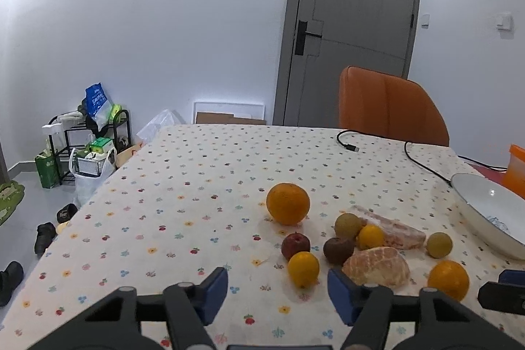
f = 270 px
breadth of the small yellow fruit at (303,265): 2.4 cm
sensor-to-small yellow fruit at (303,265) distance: 19.4 cm
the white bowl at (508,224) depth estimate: 31.1 cm
